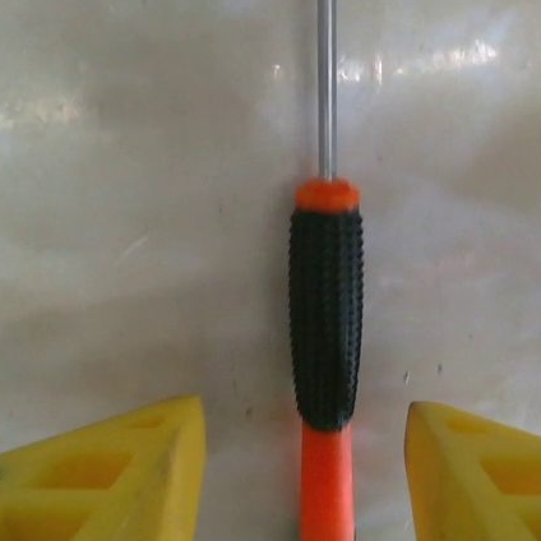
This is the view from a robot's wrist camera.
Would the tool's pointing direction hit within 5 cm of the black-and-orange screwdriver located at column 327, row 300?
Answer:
yes
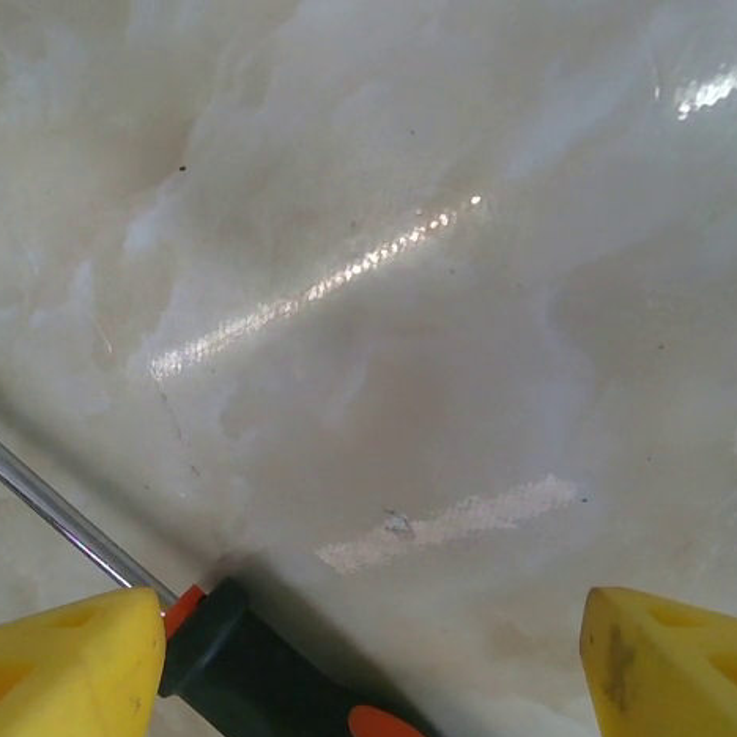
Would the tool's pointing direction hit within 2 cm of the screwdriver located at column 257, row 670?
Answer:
no
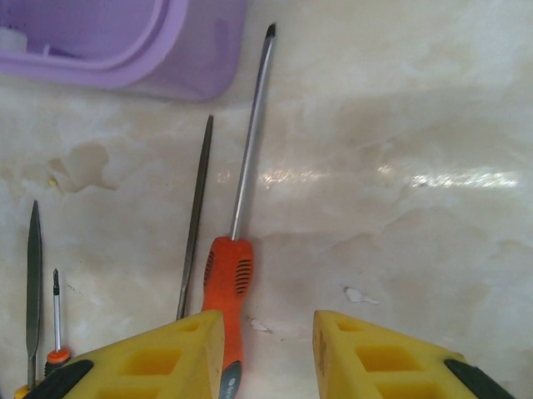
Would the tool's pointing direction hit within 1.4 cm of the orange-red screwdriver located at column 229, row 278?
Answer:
no
